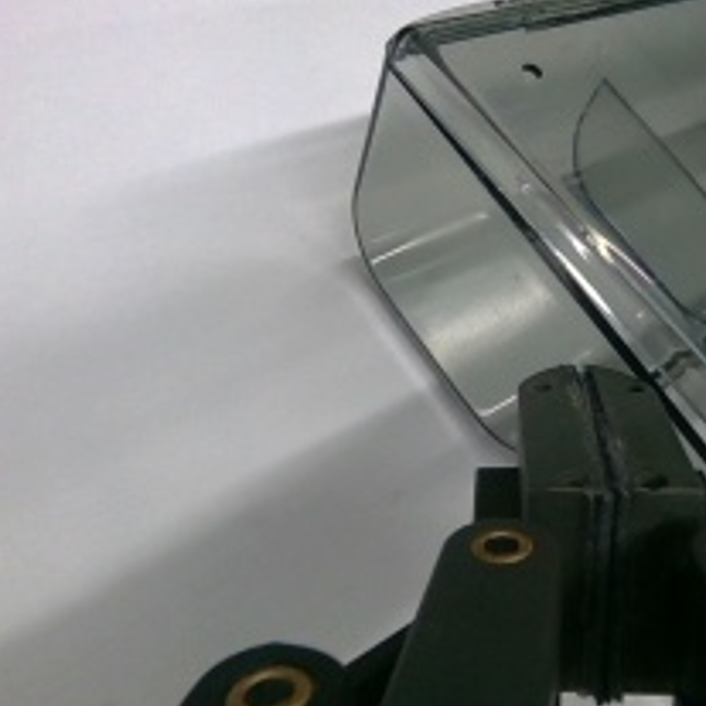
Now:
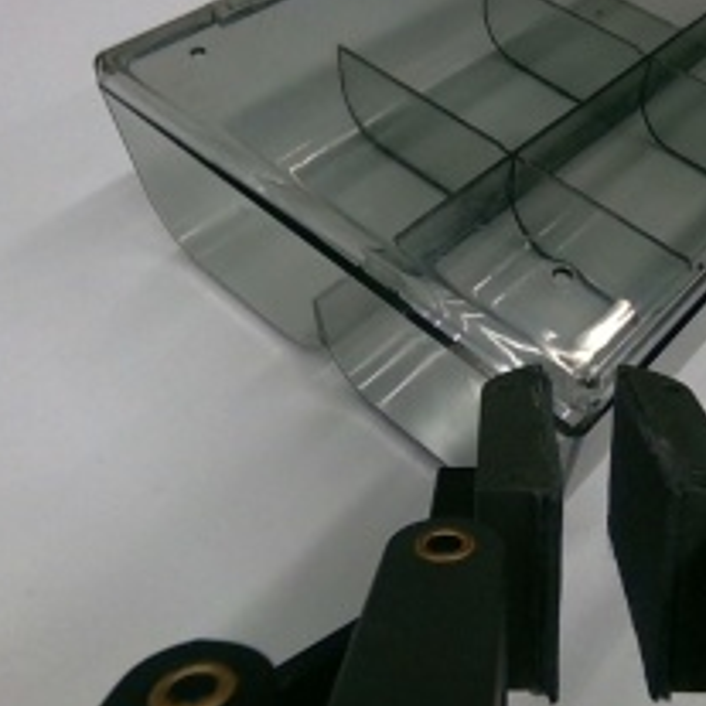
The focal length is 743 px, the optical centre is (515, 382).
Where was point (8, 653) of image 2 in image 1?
[377, 569]
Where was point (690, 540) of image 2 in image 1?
on the gripper
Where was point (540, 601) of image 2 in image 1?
on the gripper
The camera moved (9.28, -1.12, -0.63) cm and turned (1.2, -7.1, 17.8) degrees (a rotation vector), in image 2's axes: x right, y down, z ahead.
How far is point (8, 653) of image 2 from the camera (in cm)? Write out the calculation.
Same point in image 1: (377, 569)
Lens distortion: small
With the camera's turn undone = (377, 569) rotated by (-1.2, 7.1, -17.8) degrees = (534, 602)
Parallax in x = 534 - 8 = 526 px
Pixels from centre = 534 - 515 = 19 px
Depth = (focal length × move right - pixels from centre × move ahead) / parallax = (743 × 9.28 - 19 × (-0.63)) / 526 = (6895.04 - (-11.97)) / 526 = 6907.01 / 526 = 13.1 cm
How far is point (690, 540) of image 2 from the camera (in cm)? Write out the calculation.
Same point in image 1: it moves with the camera, so can't triangulate
Depth ≈ 7.4 cm
